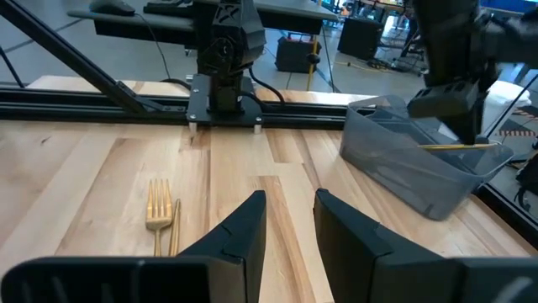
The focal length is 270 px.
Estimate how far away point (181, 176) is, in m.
0.35
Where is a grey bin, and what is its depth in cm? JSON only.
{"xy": [432, 177], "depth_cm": 33.3}
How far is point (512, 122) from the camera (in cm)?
285.7
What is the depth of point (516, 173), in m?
1.95
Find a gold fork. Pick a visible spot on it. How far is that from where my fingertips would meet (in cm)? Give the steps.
Where the fingertips would meet: at (294, 199), depth ≈ 10.9 cm
Gold fork: at (160, 197), depth ≈ 30.9 cm
Forward = object depth - fingertip depth = 30.9 - 10.9 = 20.0 cm
Right of the fingertips ≈ -13.3 cm
Down from the fingertips ≈ 3.2 cm
Total distance = √(forward² + right² + down²) = √(20.0² + (-13.3)² + 3.2²) = 24.2 cm
